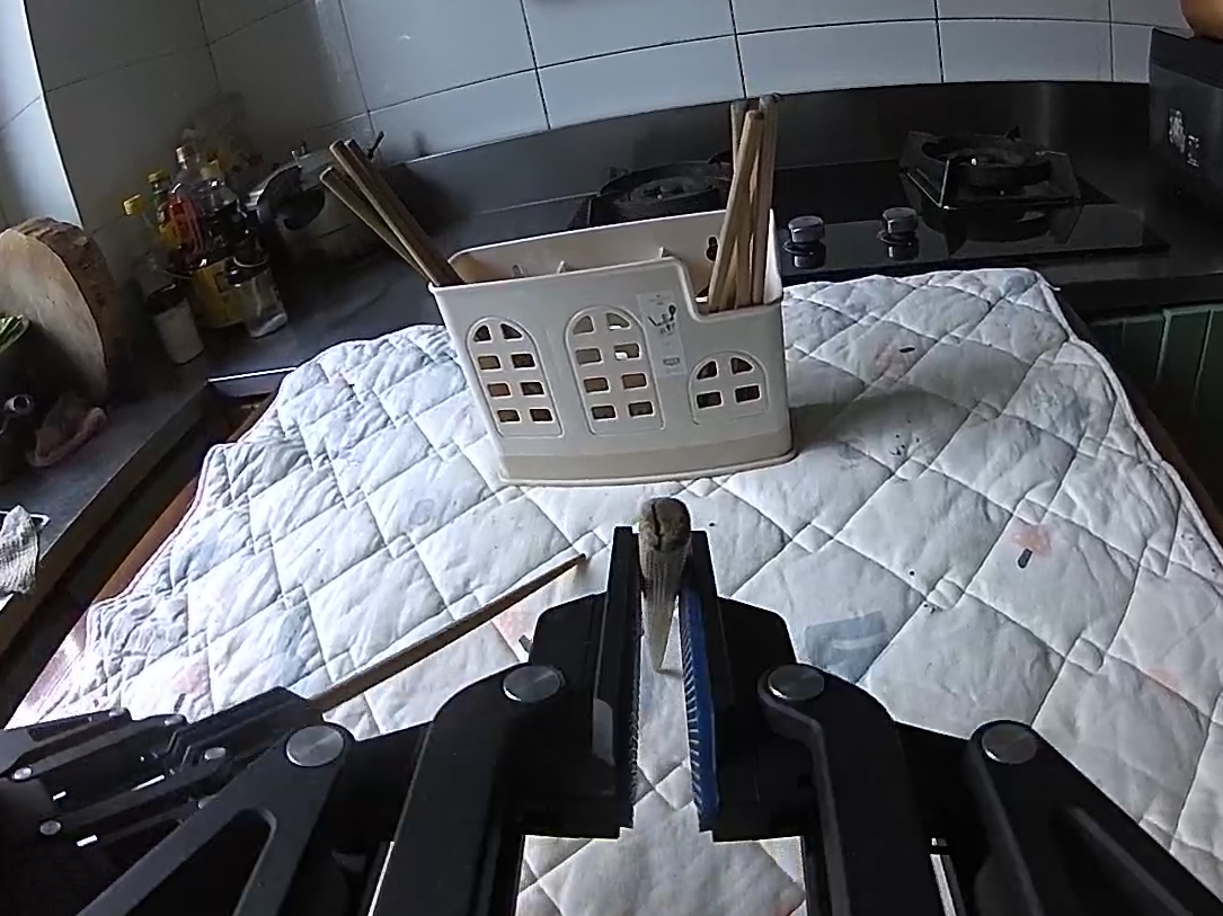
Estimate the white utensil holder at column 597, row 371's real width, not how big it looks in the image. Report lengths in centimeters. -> Roughly 18.8 centimeters.
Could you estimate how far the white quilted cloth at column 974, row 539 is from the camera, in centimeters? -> Roughly 33.2 centimeters.
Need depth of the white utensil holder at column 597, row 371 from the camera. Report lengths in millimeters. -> Roughly 393 millimeters.
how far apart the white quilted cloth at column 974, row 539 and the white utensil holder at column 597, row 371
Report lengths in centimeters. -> Roughly 22.8 centimeters.
